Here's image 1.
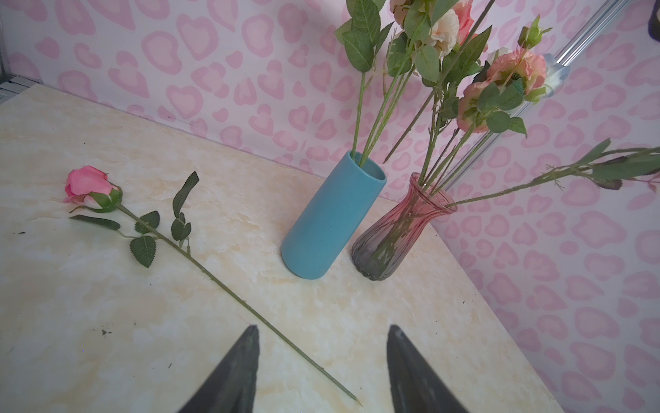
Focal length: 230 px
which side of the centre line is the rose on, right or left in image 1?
Left

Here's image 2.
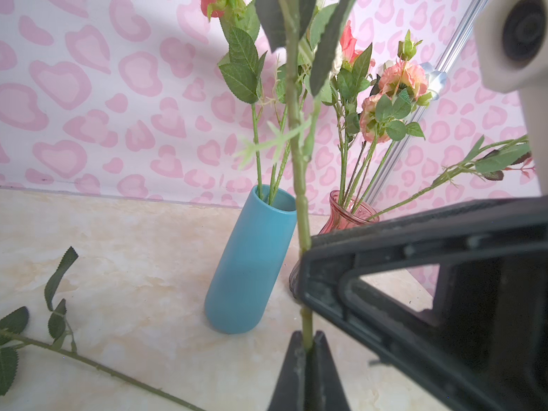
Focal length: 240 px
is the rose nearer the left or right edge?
Right

